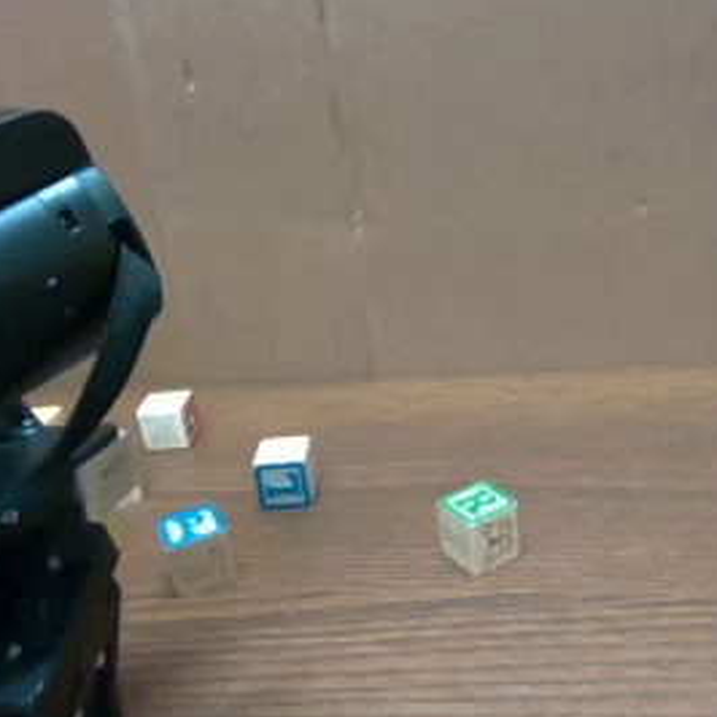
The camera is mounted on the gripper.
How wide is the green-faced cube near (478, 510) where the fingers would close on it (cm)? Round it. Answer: 4 cm
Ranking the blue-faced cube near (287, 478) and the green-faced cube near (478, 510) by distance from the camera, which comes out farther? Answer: The blue-faced cube
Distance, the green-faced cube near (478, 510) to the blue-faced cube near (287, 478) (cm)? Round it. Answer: 12 cm
